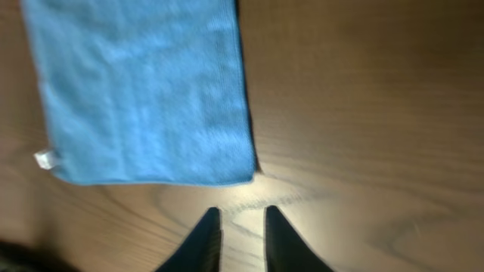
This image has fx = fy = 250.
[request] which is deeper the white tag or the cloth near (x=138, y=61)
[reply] the white tag
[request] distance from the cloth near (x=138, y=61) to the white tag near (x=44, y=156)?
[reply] about 8.9in
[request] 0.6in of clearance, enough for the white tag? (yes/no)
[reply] no
